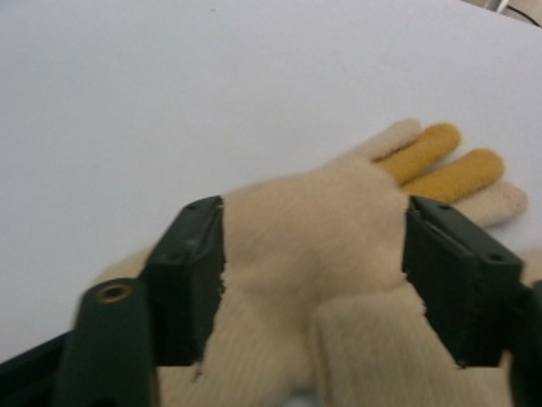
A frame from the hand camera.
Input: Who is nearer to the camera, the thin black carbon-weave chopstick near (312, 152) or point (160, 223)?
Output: Not in the image
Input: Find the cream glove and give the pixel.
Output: (324, 229)
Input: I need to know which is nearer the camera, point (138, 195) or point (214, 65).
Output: point (138, 195)
